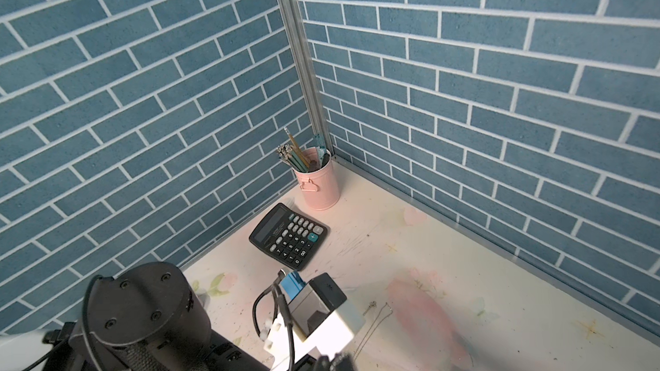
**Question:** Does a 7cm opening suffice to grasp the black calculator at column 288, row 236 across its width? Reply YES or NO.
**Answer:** NO

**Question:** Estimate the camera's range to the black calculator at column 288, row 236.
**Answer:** The black calculator at column 288, row 236 sits about 67.7cm away.

